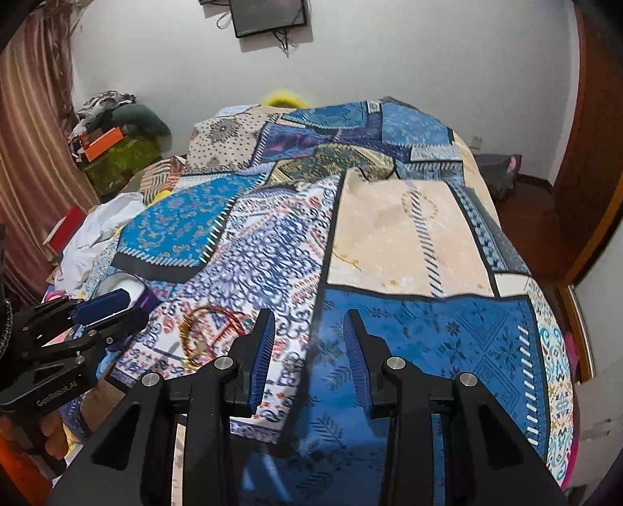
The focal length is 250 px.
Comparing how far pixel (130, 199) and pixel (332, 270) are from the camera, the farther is pixel (130, 199).
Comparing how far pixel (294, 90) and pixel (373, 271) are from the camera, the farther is pixel (294, 90).
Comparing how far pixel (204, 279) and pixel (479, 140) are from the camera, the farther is pixel (479, 140).
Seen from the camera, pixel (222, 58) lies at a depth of 104.4 centimetres.
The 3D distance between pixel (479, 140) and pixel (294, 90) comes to 122.5 centimetres.
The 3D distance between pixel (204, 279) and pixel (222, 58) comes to 150.6 centimetres.
